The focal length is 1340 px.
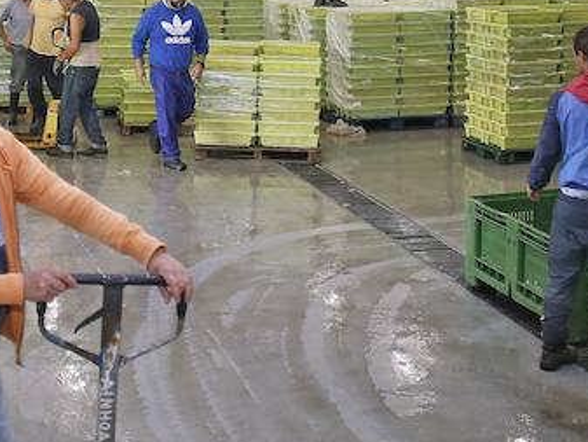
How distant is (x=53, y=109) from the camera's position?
14.7 meters

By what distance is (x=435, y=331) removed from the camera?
843 centimetres

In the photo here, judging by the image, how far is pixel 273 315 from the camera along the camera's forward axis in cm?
870

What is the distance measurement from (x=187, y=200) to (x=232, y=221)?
3.19 ft

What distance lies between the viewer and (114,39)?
16908mm

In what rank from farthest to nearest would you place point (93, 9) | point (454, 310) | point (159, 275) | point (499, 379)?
point (93, 9), point (454, 310), point (499, 379), point (159, 275)

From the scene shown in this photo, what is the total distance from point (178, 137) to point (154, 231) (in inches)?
175

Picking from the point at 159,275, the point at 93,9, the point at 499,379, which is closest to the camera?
the point at 159,275

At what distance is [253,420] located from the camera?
687 centimetres

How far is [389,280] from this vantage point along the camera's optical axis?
960cm

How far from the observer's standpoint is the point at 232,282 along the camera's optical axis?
9.47m

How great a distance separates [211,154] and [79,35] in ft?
6.42

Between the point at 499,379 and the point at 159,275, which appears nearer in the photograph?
the point at 159,275

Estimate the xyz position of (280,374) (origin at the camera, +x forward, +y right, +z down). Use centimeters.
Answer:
(758, -8, 86)

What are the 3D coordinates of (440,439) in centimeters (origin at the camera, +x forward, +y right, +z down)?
(666, 71, 106)

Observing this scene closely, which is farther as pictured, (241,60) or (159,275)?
(241,60)

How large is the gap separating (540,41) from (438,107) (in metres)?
2.60

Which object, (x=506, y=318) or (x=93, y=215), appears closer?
(x=93, y=215)

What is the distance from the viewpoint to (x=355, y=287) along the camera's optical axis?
9409mm

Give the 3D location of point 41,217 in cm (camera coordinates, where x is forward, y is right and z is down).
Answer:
(1132, -215, -3)

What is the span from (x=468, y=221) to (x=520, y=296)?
30.4 inches

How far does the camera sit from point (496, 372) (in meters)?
7.65

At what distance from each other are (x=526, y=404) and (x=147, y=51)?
8844 millimetres
